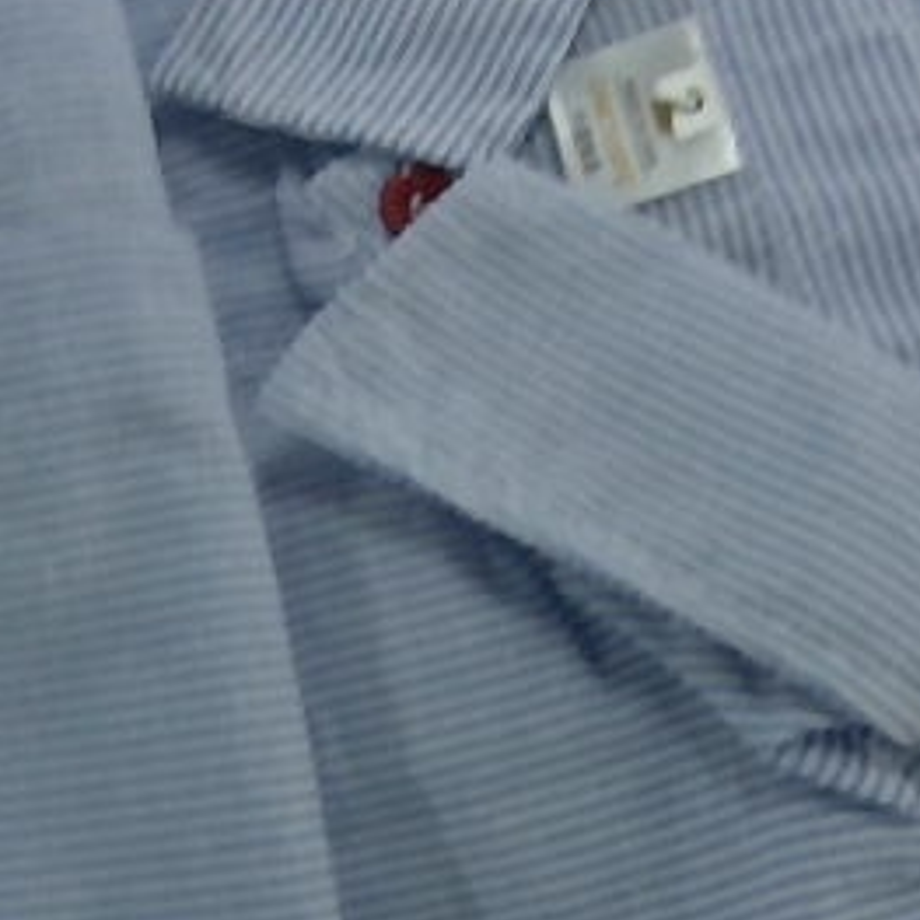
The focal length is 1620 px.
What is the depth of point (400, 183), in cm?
23.6
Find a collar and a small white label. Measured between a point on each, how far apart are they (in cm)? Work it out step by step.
Collar: pixel (397, 8), depth ≈ 24.0 cm
Small white label: pixel (634, 110), depth ≈ 23.3 cm
Gap across the image ≈ 3.8 cm
Depth gap = 24.0 - 23.3 = 0.7 cm
Distance = √(gap across the image² + depth gap²) = √(3.8² + 0.7²) = 3.9 cm
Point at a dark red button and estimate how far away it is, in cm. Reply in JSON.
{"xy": [411, 183], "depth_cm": 23.6}
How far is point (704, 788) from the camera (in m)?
0.217
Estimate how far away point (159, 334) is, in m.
0.229
